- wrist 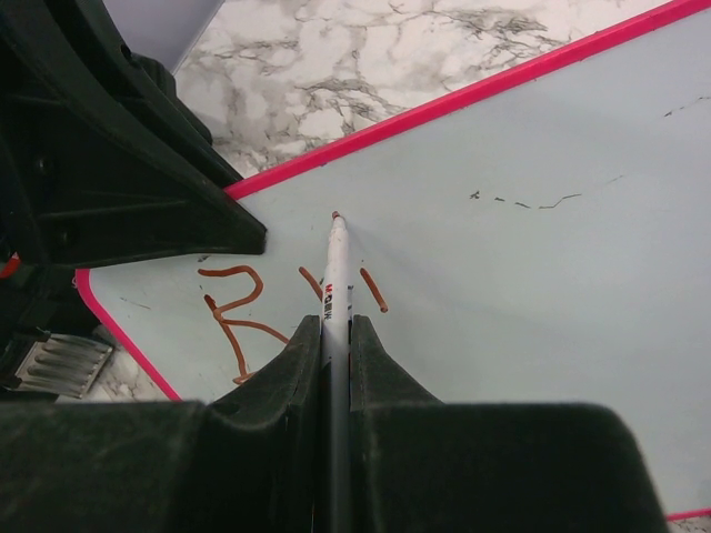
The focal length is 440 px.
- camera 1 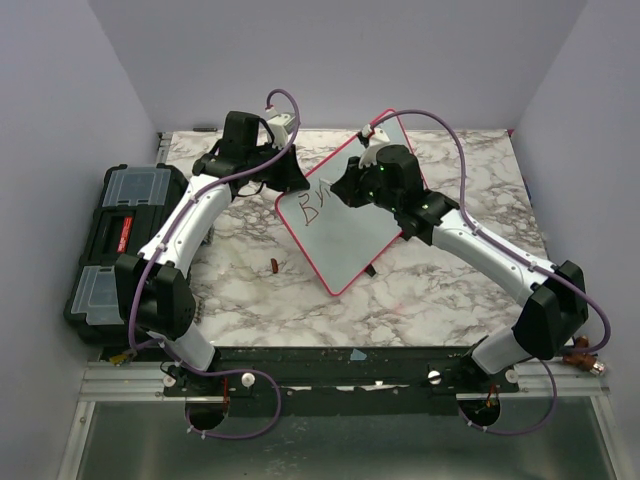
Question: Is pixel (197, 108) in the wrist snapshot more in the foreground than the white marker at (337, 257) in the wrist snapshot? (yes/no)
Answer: no

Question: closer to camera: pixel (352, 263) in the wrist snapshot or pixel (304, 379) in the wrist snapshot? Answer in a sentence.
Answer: Measured from the camera, the closer of pixel (352, 263) in the wrist snapshot and pixel (304, 379) in the wrist snapshot is pixel (304, 379) in the wrist snapshot.

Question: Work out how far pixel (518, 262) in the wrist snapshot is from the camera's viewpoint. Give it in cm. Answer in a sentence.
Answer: Pixel (518, 262) in the wrist snapshot has a depth from the camera of 18.6 cm.

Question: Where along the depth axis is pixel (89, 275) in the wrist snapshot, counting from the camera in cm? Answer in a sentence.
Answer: From the lens, pixel (89, 275) in the wrist snapshot is about 19.7 cm away.

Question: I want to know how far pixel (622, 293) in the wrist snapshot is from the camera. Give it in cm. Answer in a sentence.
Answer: Pixel (622, 293) in the wrist snapshot sits 19.3 cm from the camera.

